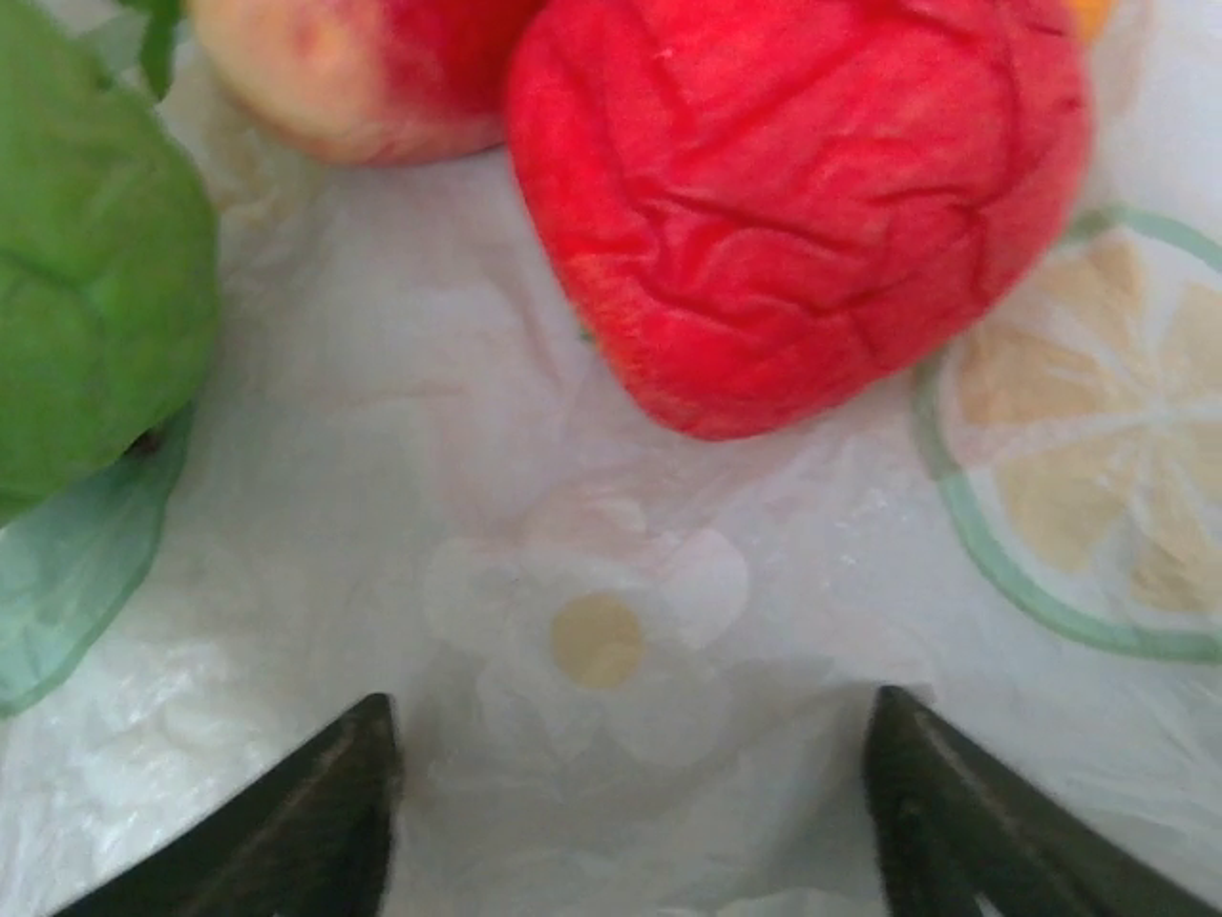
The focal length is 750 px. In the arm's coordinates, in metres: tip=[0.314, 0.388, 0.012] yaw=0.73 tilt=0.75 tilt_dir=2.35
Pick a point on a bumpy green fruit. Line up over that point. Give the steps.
Bumpy green fruit: at (86, 249)
Going straight down, the gripper lands at: (635, 731)
Error right in the image ≈ -0.054 m
Error up in the image ≈ 0.047 m
Image right, in the arm's axes = (cos(yaw), sin(yaw)) = (cos(0.73), sin(0.73)) = (0.745, 0.667)
Image up, in the arm's axes = (-sin(yaw), cos(yaw)) = (-0.667, 0.745)
Move = error right · image right + error up · image up = -0.054 · (0.745, 0.667) + 0.047 · (-0.667, 0.745) = (-0.072, -0.001) m
New position = tip + move = (0.314, 0.388) + (-0.072, -0.001) = (0.242, 0.387) m
Length of the move = √((-0.072)² + (-0.001)²) = 0.072 m
Lined up before moving (within 0.02 m)? 0.072 ≥ 0.02, so no
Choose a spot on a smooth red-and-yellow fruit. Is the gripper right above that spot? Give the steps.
Smooth red-and-yellow fruit: at (363, 67)
Going straight down, the gripper lands at: (635, 731)
Error right in the image ≈ -0.032 m
Error up in the image ≈ 0.078 m
Image right, in the arm's axes = (cos(yaw), sin(yaw)) = (cos(0.73), sin(0.73)) = (0.745, 0.667)
Image up, in the arm's axes = (-sin(yaw), cos(yaw)) = (-0.667, 0.745)
Move = error right · image right + error up · image up = -0.032 · (0.745, 0.667) + 0.078 · (-0.667, 0.745) = (-0.076, 0.037) m
New position = tip + move = (0.314, 0.388) + (-0.076, 0.037) = (0.238, 0.425) m
Length of the move = √((-0.076)² + 0.037²) = 0.085 m
Lined up (within 0.02 m)? 0.085 ≥ 0.02, so no
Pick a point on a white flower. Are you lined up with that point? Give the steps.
White flower: at (602, 640)
Going straight down, the gripper lands at: (635, 731)
Error right in the image ≈ -0.005 m
Error up in the image ≈ 0.011 m
Image right, in the arm's axes = (cos(yaw), sin(yaw)) = (cos(0.73), sin(0.73)) = (0.745, 0.667)
Image up, in the arm's axes = (-sin(yaw), cos(yaw)) = (-0.667, 0.745)
Move = error right · image right + error up · image up = -0.005 · (0.745, 0.667) + 0.011 · (-0.667, 0.745) = (-0.011, 0.005) m
New position = tip + move = (0.314, 0.388) + (-0.011, 0.005) = (0.303, 0.393) m
Length of the move = √((-0.011)² + 0.005²) = 0.012 m
Lined up (within 0.02 m)? 0.012 < 0.02, so yes
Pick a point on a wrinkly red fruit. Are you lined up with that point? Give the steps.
Wrinkly red fruit: at (802, 191)
Going straight down, the gripper lands at: (635, 731)
Error right in the image ≈ 0.017 m
Error up in the image ≈ 0.047 m
Image right, in the arm's axes = (cos(yaw), sin(yaw)) = (cos(0.73), sin(0.73)) = (0.745, 0.667)
Image up, in the arm's axes = (-sin(yaw), cos(yaw)) = (-0.667, 0.745)
Move = error right · image right + error up · image up = 0.017 · (0.745, 0.667) + 0.047 · (-0.667, 0.745) = (-0.019, 0.046) m
New position = tip + move = (0.314, 0.388) + (-0.019, 0.046) = (0.295, 0.434) m
Length of the move = √((-0.019)² + 0.046²) = 0.050 m
Lined up (within 0.02 m)? 0.050 ≥ 0.02, so no
